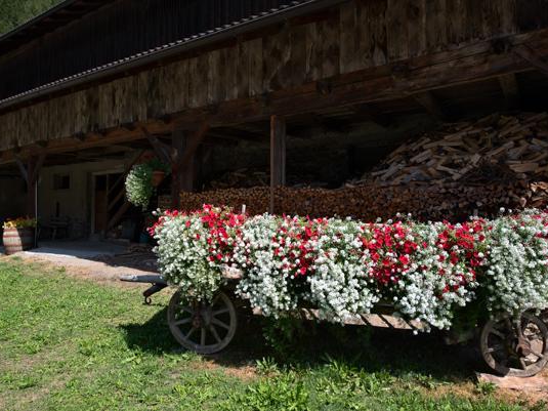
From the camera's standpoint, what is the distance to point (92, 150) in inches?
509

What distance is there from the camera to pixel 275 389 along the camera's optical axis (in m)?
3.27

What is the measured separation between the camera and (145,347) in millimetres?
4291

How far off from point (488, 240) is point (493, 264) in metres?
0.20

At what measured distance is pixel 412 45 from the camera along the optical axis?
18.8ft

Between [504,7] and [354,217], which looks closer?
[504,7]

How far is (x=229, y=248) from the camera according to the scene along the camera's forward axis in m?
3.85

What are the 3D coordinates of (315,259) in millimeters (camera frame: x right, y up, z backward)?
(368, -476, -3509)

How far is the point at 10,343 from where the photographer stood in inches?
182

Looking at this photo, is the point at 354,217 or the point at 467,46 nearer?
the point at 467,46

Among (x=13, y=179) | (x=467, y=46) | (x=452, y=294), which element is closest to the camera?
(x=452, y=294)

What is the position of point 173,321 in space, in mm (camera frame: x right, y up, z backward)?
(-1092, -1259, -4349)

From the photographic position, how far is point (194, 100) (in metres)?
8.09

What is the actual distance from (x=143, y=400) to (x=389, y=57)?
538 centimetres

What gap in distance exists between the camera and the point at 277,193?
716cm

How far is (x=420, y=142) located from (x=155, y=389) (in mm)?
6125

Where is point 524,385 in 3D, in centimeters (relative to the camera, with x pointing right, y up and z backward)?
(213, -153, -339)

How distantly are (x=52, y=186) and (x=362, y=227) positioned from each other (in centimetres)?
1717

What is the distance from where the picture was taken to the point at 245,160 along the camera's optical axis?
1111 centimetres

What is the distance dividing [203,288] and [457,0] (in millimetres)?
4997

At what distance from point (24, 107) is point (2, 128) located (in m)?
1.63

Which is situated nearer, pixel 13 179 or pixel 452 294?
pixel 452 294

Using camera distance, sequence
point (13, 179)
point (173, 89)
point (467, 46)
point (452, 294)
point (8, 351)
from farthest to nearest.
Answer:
point (13, 179) → point (173, 89) → point (467, 46) → point (8, 351) → point (452, 294)
